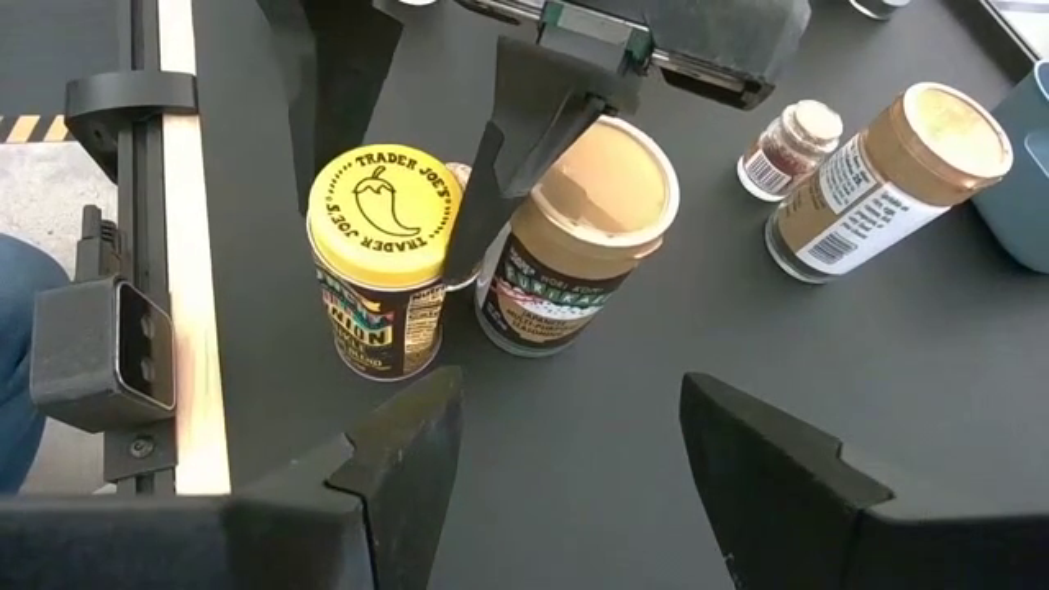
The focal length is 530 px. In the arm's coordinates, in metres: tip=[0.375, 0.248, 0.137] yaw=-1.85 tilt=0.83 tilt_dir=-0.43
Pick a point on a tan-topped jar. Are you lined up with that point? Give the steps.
Tan-topped jar: at (577, 246)
Going straight down, the gripper lands at: (498, 481)
Gap right in the image ≈ 0.013 m
Gap up in the image ≈ 0.062 m
Image right, in the arm's axes = (cos(yaw), sin(yaw)) = (cos(-1.85), sin(-1.85)) = (-0.276, -0.961)
Image up, in the arm's axes = (-sin(yaw), cos(yaw)) = (0.961, -0.276)
Move = gap right * image right + gap up * image up = 0.013 * (-0.276, -0.961) + 0.062 * (0.961, -0.276) = (0.056, -0.030) m
Target = tip + move = (0.375, 0.248) + (0.056, -0.030) = (0.431, 0.218) m
Length of the move = sqrt(0.056^2 + (-0.030)^2) = 0.064 m
Lined up (within 0.02 m)? 0.064 >= 0.02, so no
